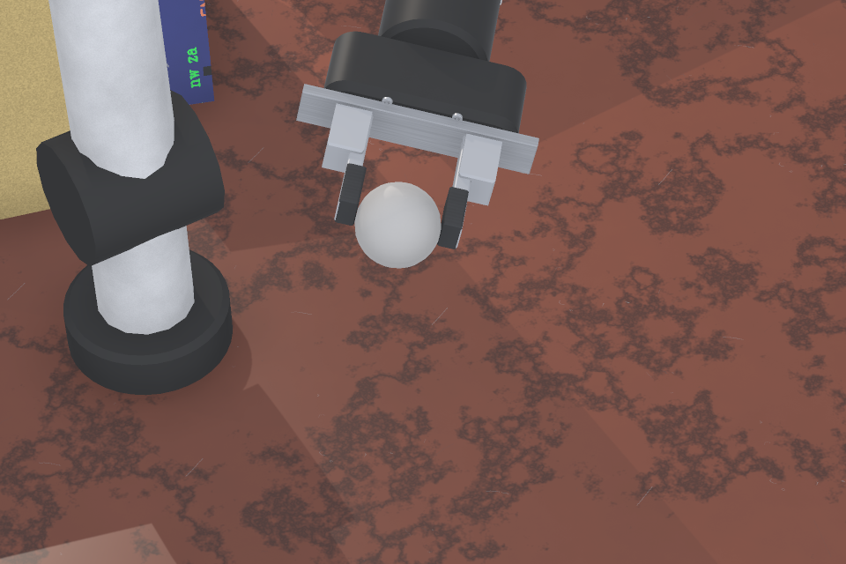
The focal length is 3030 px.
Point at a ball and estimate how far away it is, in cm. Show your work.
Location: (397, 225)
Opposite edges: (355, 228), (440, 221)
Size in pixels = √((440 − 355)² + (228 − 221)²) = 85 px
True size ≈ 3.9 cm
Distance = focal length × true size / size in pixels = 3030 × 3.9 / 85 = 139.0 cm
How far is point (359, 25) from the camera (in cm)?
205.8
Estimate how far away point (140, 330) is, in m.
1.817
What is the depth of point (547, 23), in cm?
205.6
